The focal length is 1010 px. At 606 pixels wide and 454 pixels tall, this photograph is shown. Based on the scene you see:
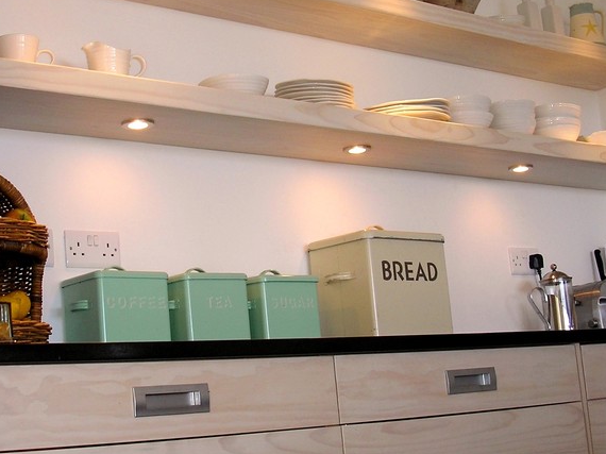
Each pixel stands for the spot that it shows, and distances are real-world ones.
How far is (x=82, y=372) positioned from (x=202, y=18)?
1445 millimetres

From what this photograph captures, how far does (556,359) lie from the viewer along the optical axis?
9.09 feet

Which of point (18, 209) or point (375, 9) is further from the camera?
point (375, 9)

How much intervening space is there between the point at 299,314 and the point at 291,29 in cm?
98

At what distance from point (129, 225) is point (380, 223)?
940 mm

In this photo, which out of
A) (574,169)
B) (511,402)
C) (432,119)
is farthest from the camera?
(574,169)

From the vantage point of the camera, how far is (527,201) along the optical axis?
12.5 ft

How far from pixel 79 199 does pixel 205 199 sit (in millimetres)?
409

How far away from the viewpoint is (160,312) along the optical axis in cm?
238

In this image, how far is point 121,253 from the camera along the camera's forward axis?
8.72ft

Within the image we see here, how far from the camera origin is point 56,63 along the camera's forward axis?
2.61 m

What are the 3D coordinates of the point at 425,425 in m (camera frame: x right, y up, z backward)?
(0.28, -0.46, -2.40)

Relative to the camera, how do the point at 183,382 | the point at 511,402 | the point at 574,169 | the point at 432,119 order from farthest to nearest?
1. the point at 574,169
2. the point at 432,119
3. the point at 511,402
4. the point at 183,382

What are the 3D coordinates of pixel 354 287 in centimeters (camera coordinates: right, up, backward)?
(14, -17, -287)

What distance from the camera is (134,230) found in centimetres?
270

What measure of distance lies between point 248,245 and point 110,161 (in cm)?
50

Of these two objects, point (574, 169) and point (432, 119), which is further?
point (574, 169)

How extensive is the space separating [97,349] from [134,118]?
34.1 inches

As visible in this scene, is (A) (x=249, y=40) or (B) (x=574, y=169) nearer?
(A) (x=249, y=40)

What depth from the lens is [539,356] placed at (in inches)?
107

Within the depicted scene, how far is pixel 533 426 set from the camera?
8.72ft

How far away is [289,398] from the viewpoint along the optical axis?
6.99 ft

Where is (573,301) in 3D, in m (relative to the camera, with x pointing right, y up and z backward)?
(0.91, -0.25, -3.50)
